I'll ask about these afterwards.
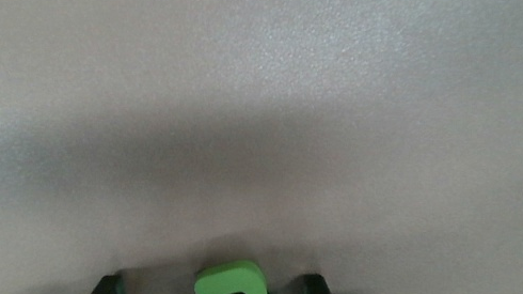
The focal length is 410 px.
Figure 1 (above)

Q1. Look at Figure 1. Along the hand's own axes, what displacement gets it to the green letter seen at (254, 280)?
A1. Right by 0.016 m / up by 0.014 m / back by 0.021 m.

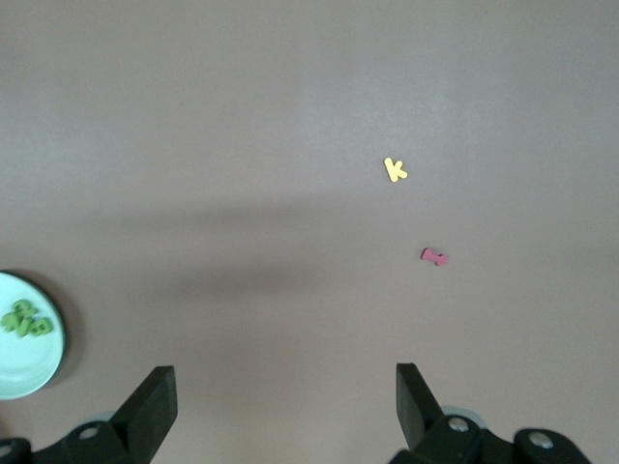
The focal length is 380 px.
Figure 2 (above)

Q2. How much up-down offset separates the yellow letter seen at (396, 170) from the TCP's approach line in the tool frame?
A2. Up by 0.105 m.

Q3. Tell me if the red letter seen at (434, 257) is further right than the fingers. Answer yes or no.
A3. Yes.

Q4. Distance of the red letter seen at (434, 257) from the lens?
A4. 0.528 m.

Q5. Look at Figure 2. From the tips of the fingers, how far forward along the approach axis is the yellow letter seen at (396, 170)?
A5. 0.359 m.

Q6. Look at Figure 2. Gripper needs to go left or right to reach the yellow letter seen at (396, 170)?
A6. Right.

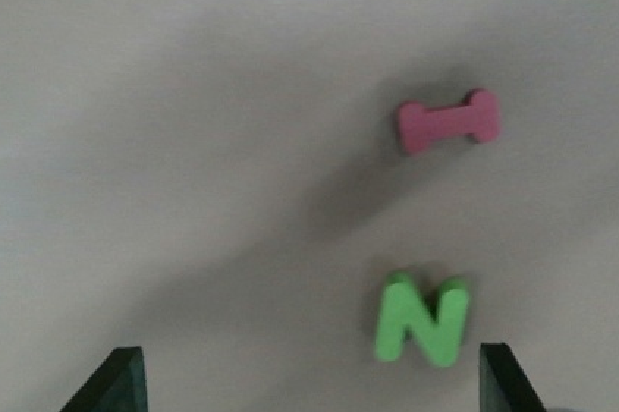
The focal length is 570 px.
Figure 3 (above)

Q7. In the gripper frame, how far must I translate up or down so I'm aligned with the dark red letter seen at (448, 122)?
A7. Up by 0.065 m.

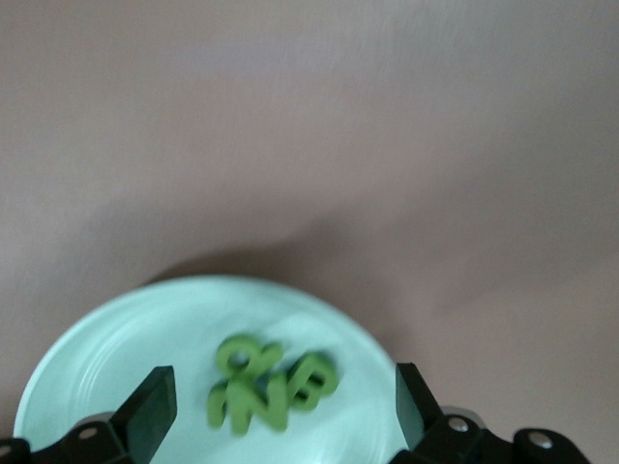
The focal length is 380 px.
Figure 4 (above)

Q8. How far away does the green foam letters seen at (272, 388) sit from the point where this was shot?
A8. 0.190 m.

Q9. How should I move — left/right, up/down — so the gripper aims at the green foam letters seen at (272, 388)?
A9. Left by 0.009 m / down by 0.022 m.

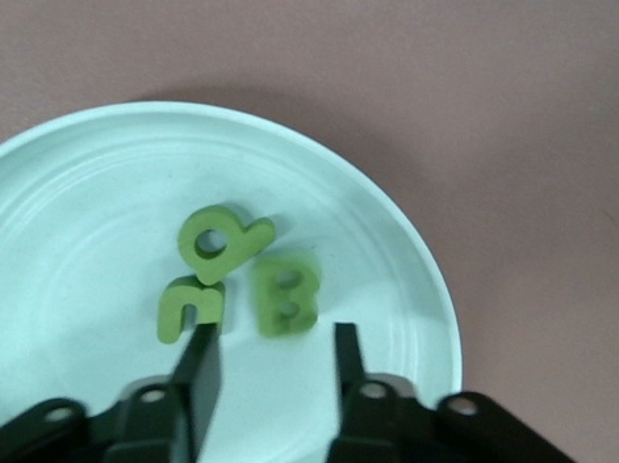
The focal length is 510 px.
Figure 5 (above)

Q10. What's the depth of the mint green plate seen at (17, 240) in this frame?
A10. 0.183 m.

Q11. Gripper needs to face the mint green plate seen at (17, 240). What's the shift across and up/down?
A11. Left by 0.094 m / up by 0.029 m.

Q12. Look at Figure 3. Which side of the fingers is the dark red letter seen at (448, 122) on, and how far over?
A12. Right by 0.043 m.

